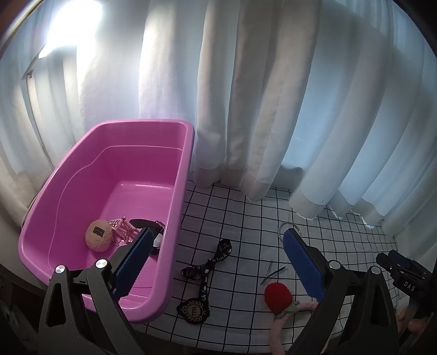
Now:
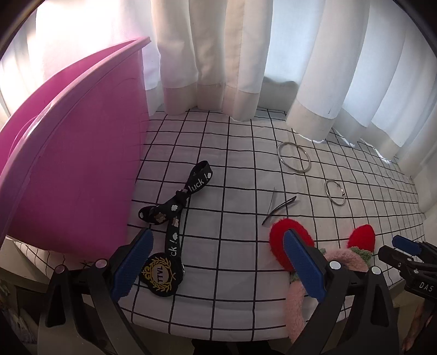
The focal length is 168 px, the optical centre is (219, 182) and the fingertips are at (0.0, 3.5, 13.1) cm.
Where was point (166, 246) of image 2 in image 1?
[199, 294]
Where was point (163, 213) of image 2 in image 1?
[200, 274]
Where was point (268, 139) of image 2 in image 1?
[272, 219]
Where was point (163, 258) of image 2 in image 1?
[197, 301]
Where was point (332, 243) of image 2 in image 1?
[306, 297]
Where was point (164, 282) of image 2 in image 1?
[196, 316]
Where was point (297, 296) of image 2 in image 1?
[277, 328]
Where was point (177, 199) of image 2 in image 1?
[209, 265]
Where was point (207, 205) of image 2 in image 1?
[227, 268]
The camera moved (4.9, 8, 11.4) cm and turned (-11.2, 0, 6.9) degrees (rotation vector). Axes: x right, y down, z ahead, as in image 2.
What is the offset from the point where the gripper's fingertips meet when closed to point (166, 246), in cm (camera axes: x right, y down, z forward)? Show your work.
Match in image 1: (199, 294)
Lens distortion: too large to triangulate
Depth by eye ≈ 18.5 cm
Right of the camera ≈ -6.3 cm
Down from the camera ≈ 7.6 cm
From the fingertips = (right, down, depth) - fingertips = (-6.3, 7.6, 18.5) - (0.0, 3.5, 13.1) = (-6.3, 4.1, 5.4) cm
Between the fingers? no
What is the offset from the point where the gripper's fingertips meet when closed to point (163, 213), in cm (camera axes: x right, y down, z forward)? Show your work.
Match in image 1: (200, 274)
Lens distortion: large, but it mostly cancels out here
Corrected for the turn = (200, 274) rotated by (11.2, 0, -6.9) degrees = (210, 236)
Shift in x = 210 - 163 = 47 px
Pixels from centre = 210 - 219 = -9 px
Depth = (focal length × move right - pixels from centre × move ahead) / shift = (168 × 4.9 - (-9) × 11.4) / 47 = (823.2 - (-102.6)) / 47 = 925.8 / 47 = 19.7 cm
Right of the camera ≈ -6.8 cm
Down from the camera ≈ 3.7 cm
From the fingertips = (right, down, depth) - fingertips = (-6.8, 3.7, 19.7) - (0.0, 3.5, 13.1) = (-6.8, 0.2, 6.6) cm
Between the fingers? no
